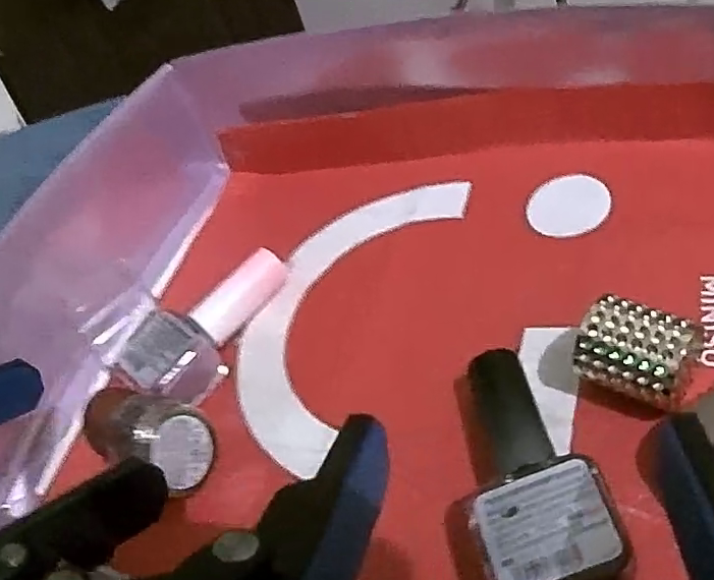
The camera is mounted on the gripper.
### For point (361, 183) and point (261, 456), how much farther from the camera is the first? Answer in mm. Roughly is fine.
80

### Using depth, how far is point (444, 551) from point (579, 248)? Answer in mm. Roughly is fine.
115

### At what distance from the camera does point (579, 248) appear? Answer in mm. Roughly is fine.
209

